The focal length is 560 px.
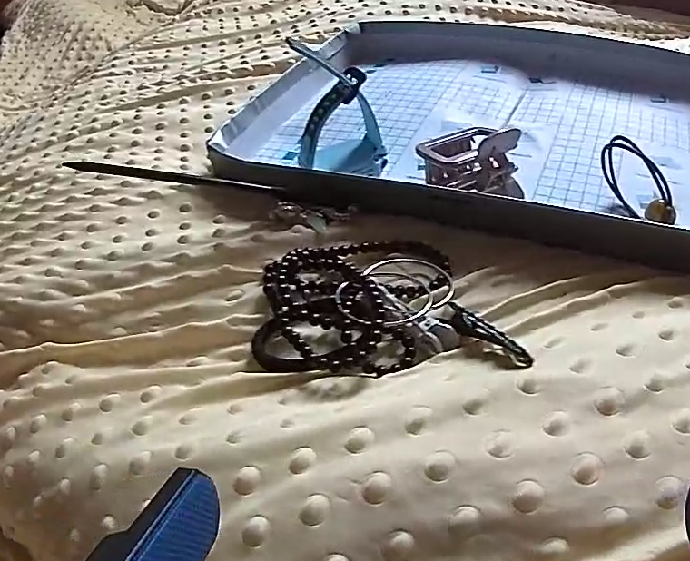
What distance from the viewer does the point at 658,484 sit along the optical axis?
16.0cm

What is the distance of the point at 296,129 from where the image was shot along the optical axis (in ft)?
1.43

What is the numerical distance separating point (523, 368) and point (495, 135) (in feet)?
0.49

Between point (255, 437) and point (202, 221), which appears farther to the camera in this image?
point (202, 221)

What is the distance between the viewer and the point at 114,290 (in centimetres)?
30.3

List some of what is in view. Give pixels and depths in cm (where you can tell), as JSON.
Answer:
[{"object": "long dark thin pin", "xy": [170, 175], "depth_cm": 38.8}, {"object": "small metallic trinket", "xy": [306, 213], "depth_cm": 33.2}, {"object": "black ring", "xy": [370, 310]}, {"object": "teal watch strap", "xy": [335, 133]}, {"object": "pale yellow dotted bedspread", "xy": [644, 501], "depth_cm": 15.8}, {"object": "amber bead", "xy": [634, 182], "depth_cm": 32.1}]

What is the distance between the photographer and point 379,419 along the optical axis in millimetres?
204

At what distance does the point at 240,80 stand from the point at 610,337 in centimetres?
43.4

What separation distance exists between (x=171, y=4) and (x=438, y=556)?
100.3 cm

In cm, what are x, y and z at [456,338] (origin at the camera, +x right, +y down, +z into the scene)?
(5.0, 2.6, 24.6)

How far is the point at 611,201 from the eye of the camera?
312 mm

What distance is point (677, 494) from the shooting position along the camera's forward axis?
15.6cm

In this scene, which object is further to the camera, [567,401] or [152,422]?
[152,422]

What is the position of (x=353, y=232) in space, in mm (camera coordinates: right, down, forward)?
(5, -27, 320)

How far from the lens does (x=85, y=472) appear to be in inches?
8.35

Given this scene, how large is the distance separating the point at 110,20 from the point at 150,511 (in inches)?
36.32

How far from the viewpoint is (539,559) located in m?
0.16

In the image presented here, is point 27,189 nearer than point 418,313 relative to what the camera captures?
No
